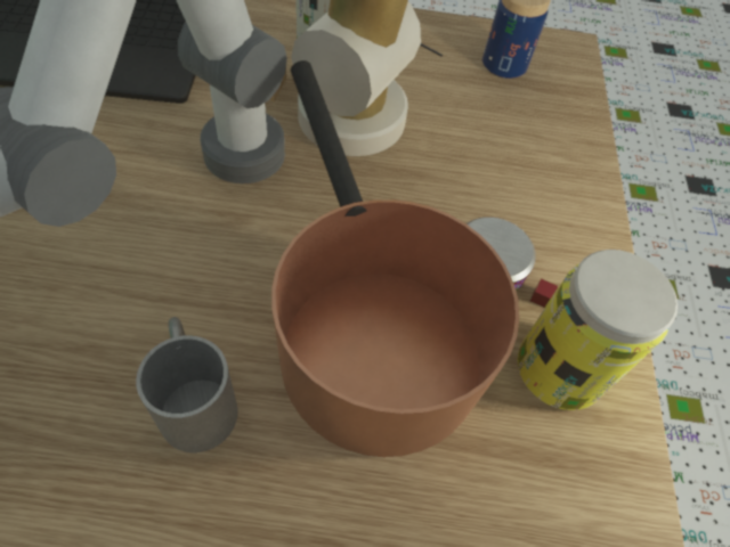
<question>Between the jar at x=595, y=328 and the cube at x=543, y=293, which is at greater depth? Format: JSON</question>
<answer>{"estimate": "cube"}</answer>
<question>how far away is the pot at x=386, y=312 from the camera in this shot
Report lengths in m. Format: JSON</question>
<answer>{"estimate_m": 0.600}</answer>
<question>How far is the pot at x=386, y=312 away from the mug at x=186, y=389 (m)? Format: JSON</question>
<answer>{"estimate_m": 0.203}</answer>
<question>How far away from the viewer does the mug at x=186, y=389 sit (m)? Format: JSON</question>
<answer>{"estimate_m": 0.538}</answer>
